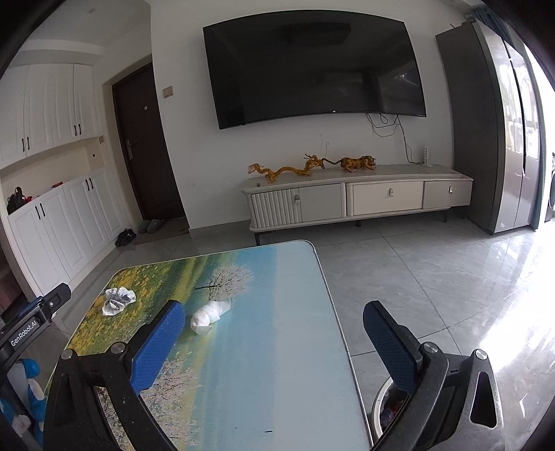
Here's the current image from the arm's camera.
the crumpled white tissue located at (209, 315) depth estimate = 313 mm
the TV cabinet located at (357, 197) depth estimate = 1269 mm
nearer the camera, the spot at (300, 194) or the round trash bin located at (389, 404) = the round trash bin located at (389, 404)
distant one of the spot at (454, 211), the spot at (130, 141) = the spot at (130, 141)
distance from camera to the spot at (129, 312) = 363 mm
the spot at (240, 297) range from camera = 368 mm
